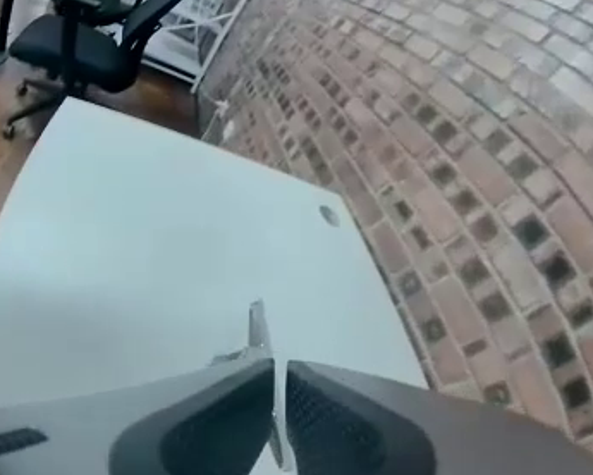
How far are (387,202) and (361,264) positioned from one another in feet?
0.509

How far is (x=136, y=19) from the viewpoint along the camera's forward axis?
0.792 m

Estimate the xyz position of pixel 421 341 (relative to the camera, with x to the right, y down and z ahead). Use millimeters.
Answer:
(237, 197, 446)

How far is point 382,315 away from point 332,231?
187 mm

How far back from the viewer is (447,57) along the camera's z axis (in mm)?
466

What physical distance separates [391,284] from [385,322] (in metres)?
0.095

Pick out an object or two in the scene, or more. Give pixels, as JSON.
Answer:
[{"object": "office chair", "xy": [107, 28]}]

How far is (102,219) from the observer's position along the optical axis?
238 millimetres

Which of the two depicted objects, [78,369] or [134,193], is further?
[134,193]

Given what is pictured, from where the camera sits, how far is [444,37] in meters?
0.470

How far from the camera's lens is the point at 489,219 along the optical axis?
0.395m

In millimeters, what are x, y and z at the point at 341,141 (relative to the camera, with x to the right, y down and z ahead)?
(125, -263, 680)

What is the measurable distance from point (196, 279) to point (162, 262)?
4.3 centimetres

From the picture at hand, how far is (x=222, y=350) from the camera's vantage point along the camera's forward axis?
25.2 centimetres

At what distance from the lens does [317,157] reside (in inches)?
29.32

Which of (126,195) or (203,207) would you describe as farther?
(203,207)

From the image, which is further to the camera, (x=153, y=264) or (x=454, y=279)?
(x=454, y=279)

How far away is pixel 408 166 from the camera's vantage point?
0.525m
